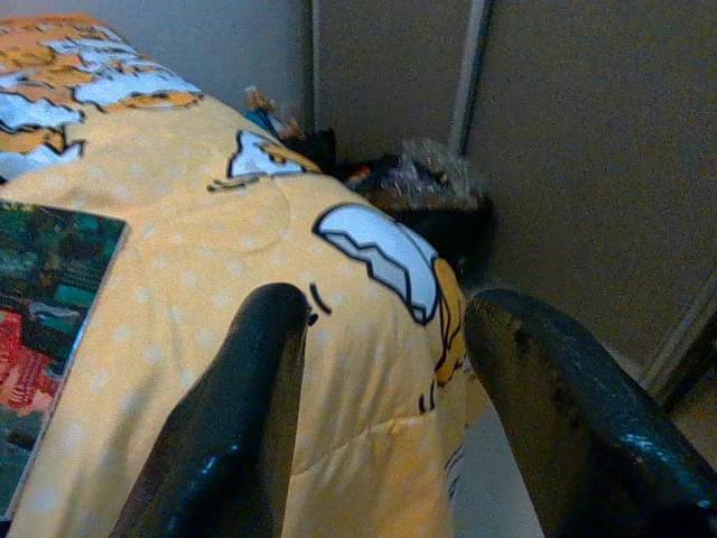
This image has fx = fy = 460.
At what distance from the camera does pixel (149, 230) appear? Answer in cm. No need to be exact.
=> Approximately 35 cm.
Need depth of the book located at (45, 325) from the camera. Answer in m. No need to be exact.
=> Estimated at 0.27 m.
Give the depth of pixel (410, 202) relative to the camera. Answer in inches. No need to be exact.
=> It's about 40 in away.
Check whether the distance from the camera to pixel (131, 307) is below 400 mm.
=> yes
